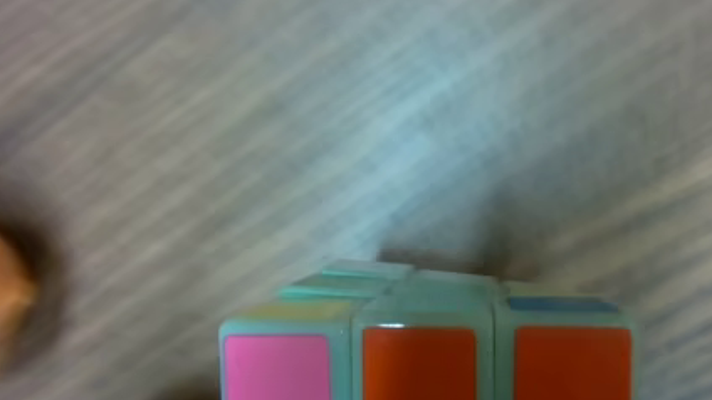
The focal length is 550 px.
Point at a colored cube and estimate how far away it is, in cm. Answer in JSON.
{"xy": [286, 343], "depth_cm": 7.2}
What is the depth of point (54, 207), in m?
0.169
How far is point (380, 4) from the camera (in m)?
0.156
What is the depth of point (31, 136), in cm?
16.9
